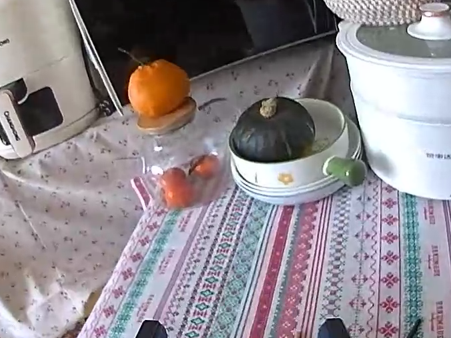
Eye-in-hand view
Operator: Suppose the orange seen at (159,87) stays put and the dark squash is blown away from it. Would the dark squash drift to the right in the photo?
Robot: yes
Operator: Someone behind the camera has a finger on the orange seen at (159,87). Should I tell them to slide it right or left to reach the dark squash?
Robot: right
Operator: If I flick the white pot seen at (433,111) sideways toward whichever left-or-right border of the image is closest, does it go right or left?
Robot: right
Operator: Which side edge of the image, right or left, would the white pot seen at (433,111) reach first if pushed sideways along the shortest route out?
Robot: right
